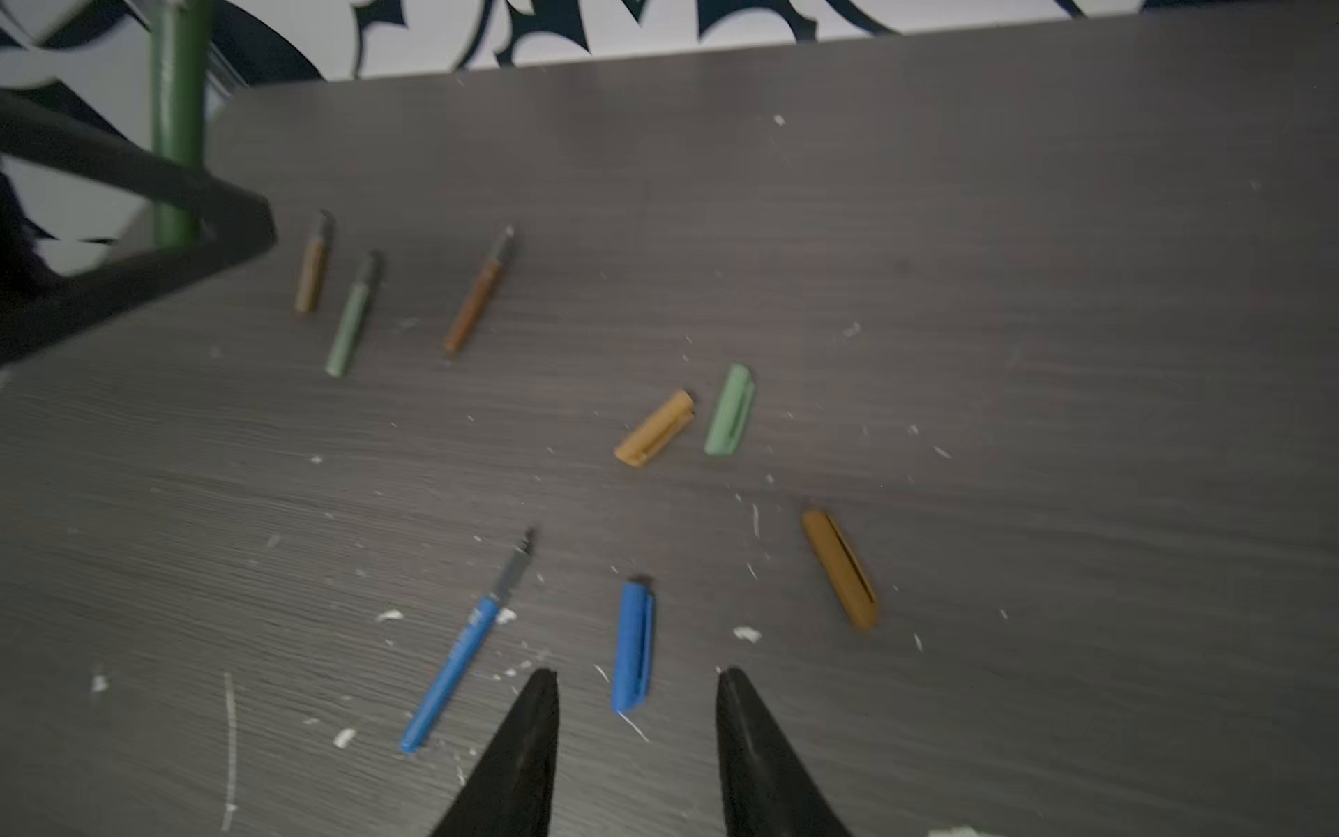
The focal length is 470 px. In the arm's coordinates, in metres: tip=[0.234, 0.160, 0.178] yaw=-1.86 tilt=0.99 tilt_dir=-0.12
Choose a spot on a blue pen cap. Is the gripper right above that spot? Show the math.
Blue pen cap: pixel (639, 602)
Spot straight below the gripper: (713, 694)
Error right in the picture ≈ -0.036 m
Error up in the picture ≈ 0.040 m
Picture right, in the arm's axes = (cos(yaw), sin(yaw)) = (cos(-1.86), sin(-1.86)) = (-0.285, -0.958)
Picture up, in the arm's axes = (-sin(yaw), cos(yaw)) = (0.958, -0.285)
Move = error right × picture right + error up × picture up = -0.036 × (-0.285, -0.958) + 0.040 × (0.958, -0.285) = (0.049, 0.023) m
New position = tip + move = (0.234, 0.160) + (0.049, 0.023) = (0.283, 0.183) m
Distance to move = √(0.049² + 0.023²) = 0.054 m
Lined up (within 0.02 m)? 0.054 ≥ 0.02, so no
